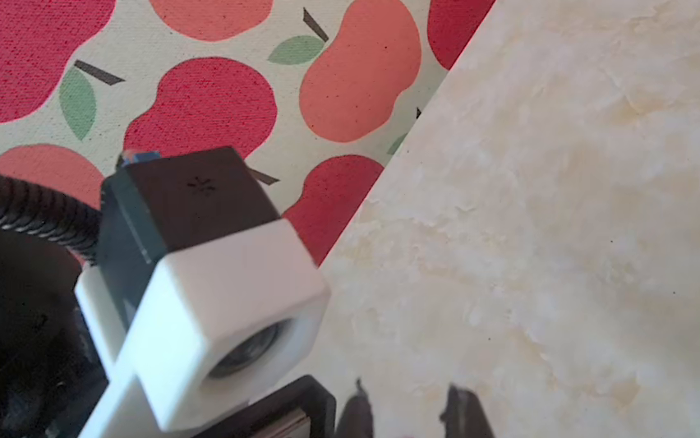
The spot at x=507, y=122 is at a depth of 0.534 m.
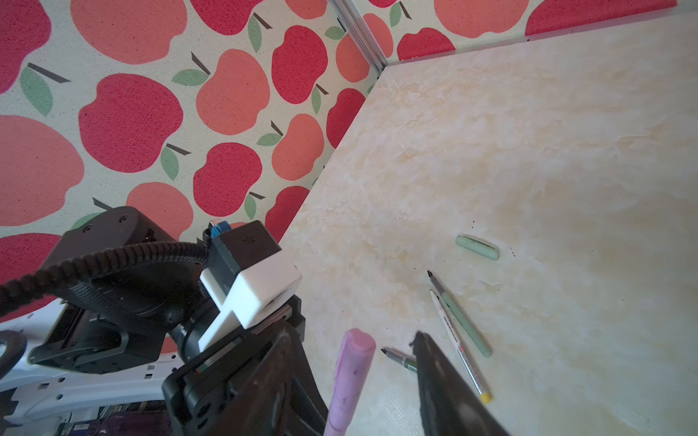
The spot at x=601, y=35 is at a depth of 0.351 m.
